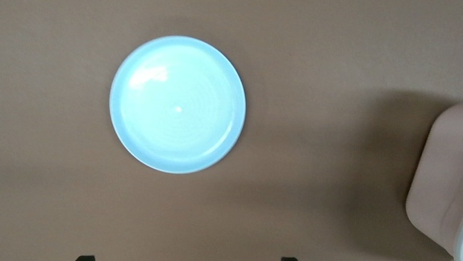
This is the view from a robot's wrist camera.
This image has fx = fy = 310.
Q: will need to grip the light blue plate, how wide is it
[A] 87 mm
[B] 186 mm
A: [B] 186 mm
